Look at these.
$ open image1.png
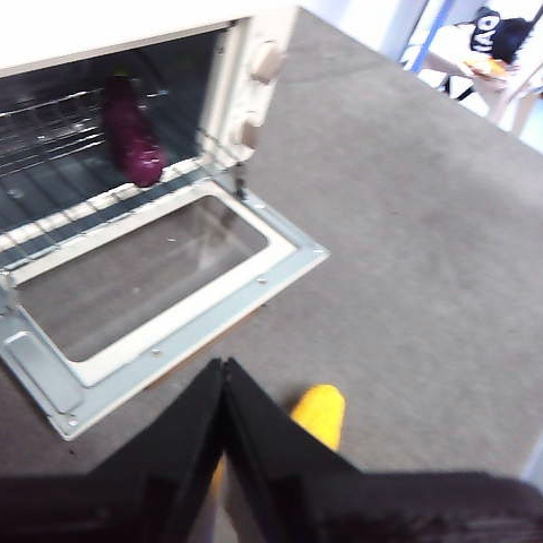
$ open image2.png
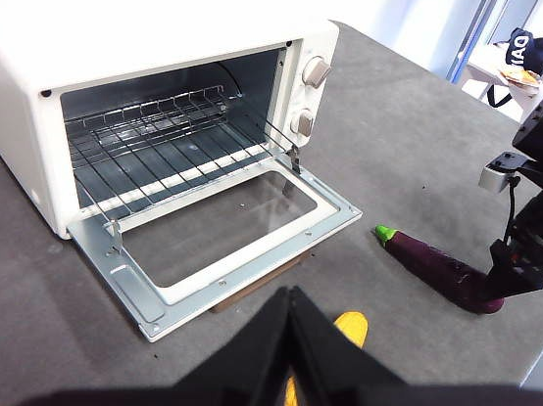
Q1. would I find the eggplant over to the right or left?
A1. right

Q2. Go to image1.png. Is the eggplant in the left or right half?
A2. left

